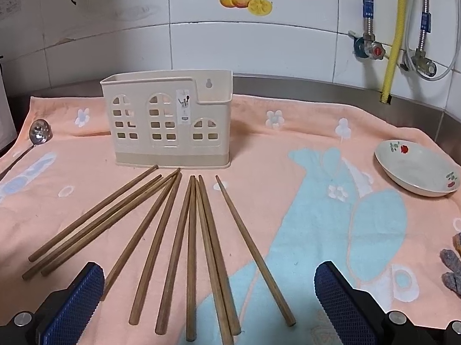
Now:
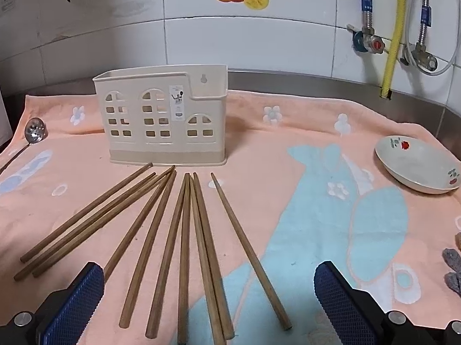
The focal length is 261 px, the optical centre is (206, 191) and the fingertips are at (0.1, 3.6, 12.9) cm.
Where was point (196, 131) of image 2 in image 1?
[202, 135]
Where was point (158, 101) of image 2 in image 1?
[165, 104]
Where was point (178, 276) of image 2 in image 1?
[185, 276]
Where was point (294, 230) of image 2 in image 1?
[295, 232]
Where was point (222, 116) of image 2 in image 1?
[227, 120]
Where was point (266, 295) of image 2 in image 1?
[270, 293]
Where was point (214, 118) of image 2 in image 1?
[219, 122]
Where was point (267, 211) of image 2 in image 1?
[269, 214]
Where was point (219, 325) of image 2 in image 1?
[226, 322]
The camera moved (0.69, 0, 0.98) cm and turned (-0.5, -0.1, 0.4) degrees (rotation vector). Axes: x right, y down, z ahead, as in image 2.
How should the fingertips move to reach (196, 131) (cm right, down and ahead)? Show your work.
Match in image 1: (202, 135)
Lens distortion: small
With the camera's turn undone = (202, 135) rotated by (0.5, 0.1, -0.4) degrees = (202, 133)
Shift in x = 202 - 196 = 6 px, too small to triangulate
Depth by eye ≈ 36.2 cm
Right of the camera ≈ -1.5 cm
Down from the camera ≈ -8.5 cm
From the fingertips = (right, down, depth) - fingertips = (-1.5, -8.5, 36.2) - (0.1, 3.6, 12.9) = (-1.6, -12.1, 23.3) cm
Would closing now pinch that exact spot? no
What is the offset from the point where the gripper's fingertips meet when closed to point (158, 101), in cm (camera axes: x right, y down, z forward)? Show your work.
Match in image 1: (165, 104)
Lens distortion: small
With the camera's turn undone = (165, 104) rotated by (0.5, 0.1, -0.4) degrees = (165, 102)
Shift in x = 165 - 158 = 7 px, too small to triangulate
Depth by eye ≈ 33.6 cm
Right of the camera ≈ -6.6 cm
Down from the camera ≈ -12.4 cm
From the fingertips = (right, down, depth) - fingertips = (-6.6, -12.4, 33.6) - (0.1, 3.6, 12.9) = (-6.7, -16.0, 20.7) cm
Would closing now pinch that exact spot? no
